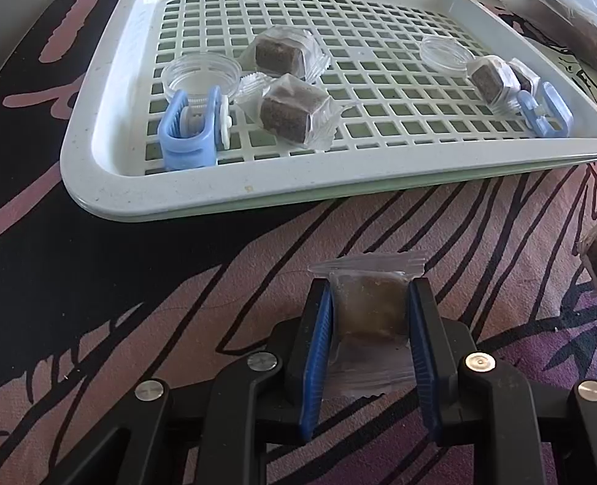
**Question:** Find the depth of the patterned tablecloth at (118, 272). Tell me briefly.
**Answer:** Maybe 13.3 cm.

**Question:** Checking: how far is the wrapped brown cube at (367, 314) from the spot at (499, 162)? Tell me briefly.
**Answer:** Close to 8.6 cm.

**Question:** Please compute the straight-line distance between the spot at (340, 102) and the spot at (404, 214). Tell me briefly.
**Answer:** Looks like 7.1 cm.

